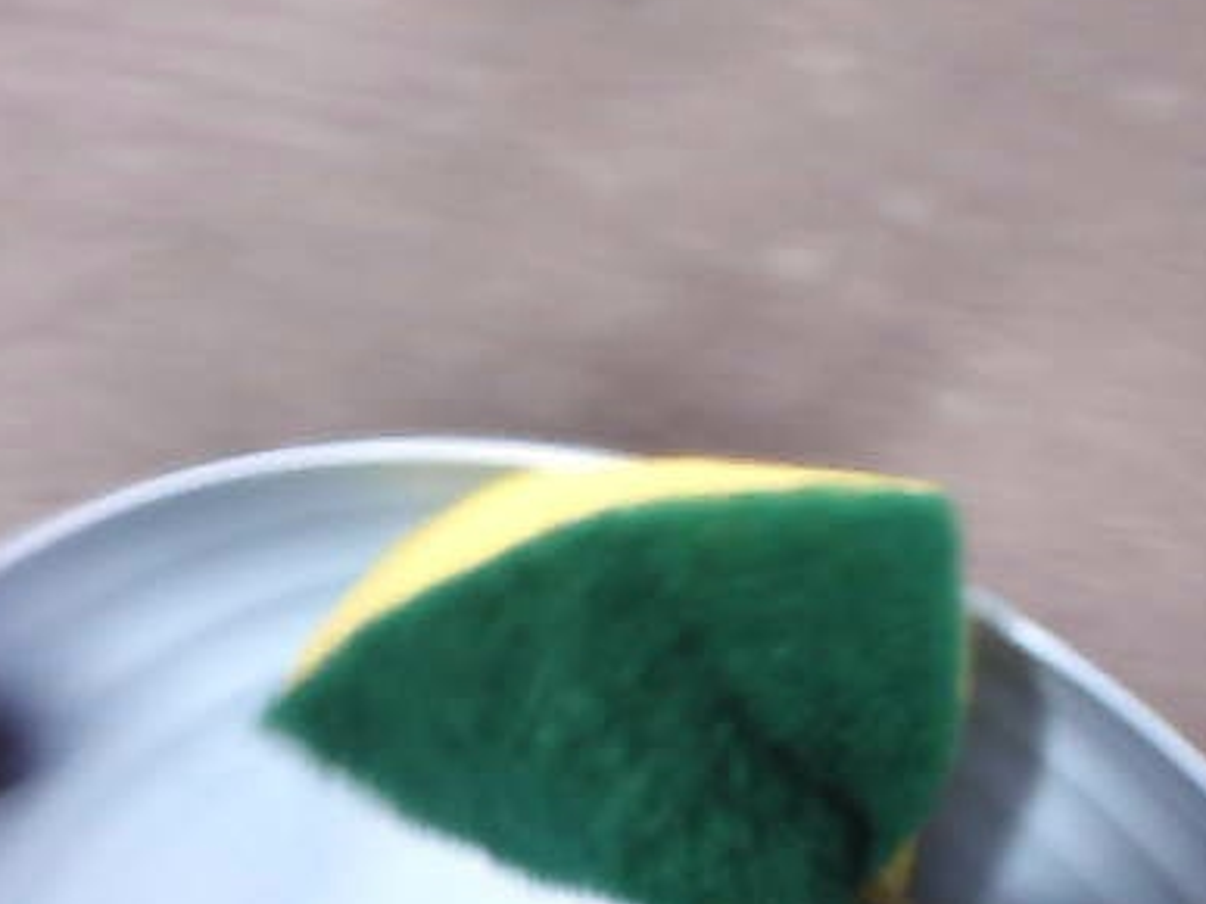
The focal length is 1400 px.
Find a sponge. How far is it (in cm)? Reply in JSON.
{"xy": [665, 681], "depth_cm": 11.3}
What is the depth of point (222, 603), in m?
0.191
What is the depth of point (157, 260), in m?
0.426
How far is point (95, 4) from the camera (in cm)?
48.1
